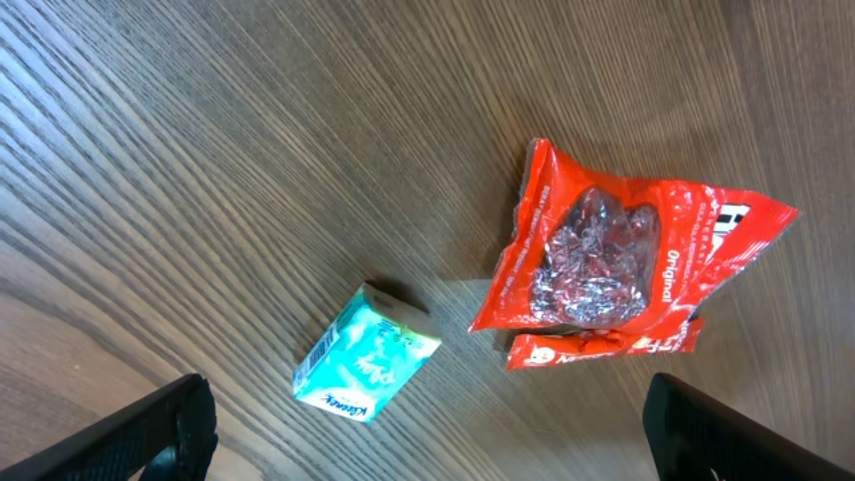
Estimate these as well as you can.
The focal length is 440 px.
[INFO] the packet near column 628, row 246 horizontal side vs hand: Right.
[INFO] the packet near column 628, row 246 offset from the jaw tips along pointing direction: 13.2 cm.
